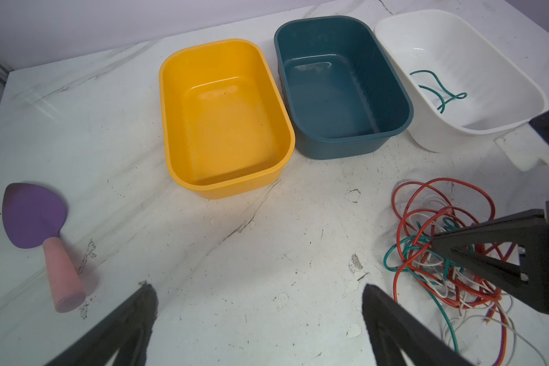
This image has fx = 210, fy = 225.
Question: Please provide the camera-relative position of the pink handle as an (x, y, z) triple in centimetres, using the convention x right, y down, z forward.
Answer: [-20.8, 11.5, 22.2]

